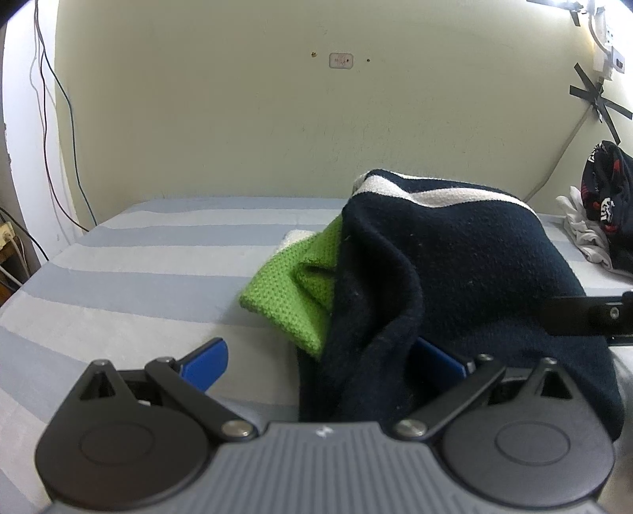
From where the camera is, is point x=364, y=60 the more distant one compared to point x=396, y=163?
no
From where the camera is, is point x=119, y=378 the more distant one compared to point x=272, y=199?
no
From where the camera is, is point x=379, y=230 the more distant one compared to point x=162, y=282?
no
